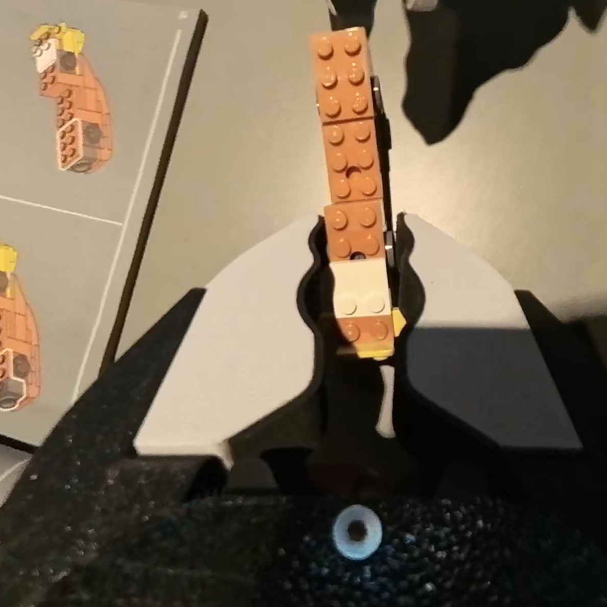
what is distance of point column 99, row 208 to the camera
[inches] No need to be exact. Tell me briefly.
The camera sees point column 99, row 208 at a depth of 7 in.
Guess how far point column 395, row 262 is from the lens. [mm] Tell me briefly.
Point column 395, row 262 appears at a camera distance of 124 mm.
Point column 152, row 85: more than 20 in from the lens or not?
No
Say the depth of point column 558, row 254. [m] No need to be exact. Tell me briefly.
The range from the camera to point column 558, row 254 is 0.13 m.
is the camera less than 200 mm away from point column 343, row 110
Yes
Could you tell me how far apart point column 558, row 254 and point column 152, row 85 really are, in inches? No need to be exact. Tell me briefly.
The 3D distance between point column 558, row 254 and point column 152, row 85 comes to 7 in.
